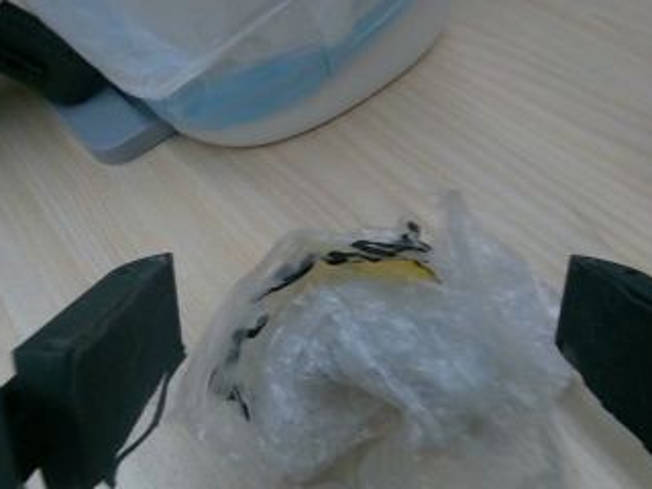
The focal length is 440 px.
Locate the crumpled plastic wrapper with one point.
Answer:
(375, 357)

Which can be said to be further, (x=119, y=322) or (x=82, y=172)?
(x=82, y=172)

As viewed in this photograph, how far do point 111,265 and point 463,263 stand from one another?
5.18 inches

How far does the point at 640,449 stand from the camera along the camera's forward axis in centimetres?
13.1

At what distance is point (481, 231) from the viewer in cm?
17.2

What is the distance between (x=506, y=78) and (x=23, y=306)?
23.6 centimetres

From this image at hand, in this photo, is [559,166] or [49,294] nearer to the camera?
[49,294]

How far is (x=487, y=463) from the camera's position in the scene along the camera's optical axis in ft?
0.409

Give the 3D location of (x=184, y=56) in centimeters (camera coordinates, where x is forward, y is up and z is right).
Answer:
(13.9, 6.0, -4.5)

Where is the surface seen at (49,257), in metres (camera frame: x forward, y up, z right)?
(0.171, -0.005, -0.107)

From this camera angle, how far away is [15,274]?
167 mm

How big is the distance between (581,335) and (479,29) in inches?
8.40

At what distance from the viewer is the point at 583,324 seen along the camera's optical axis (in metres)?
0.086

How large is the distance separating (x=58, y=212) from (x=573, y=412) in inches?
7.98

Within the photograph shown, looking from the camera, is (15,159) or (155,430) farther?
(15,159)

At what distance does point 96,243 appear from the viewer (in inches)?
6.83

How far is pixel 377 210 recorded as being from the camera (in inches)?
7.07

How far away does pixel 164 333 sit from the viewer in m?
0.085
